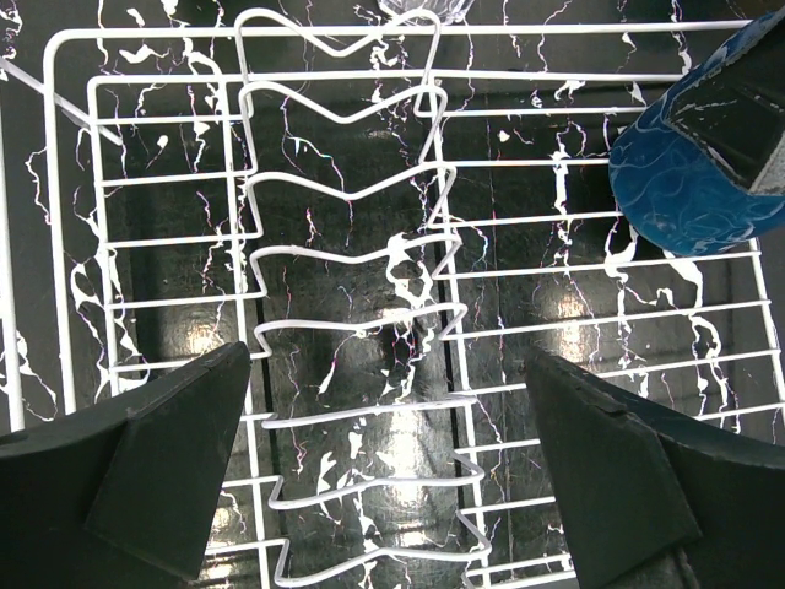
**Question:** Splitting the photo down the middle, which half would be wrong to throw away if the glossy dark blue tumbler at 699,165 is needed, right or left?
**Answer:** Right

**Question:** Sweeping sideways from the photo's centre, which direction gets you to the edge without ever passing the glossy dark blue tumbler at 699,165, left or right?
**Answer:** Left

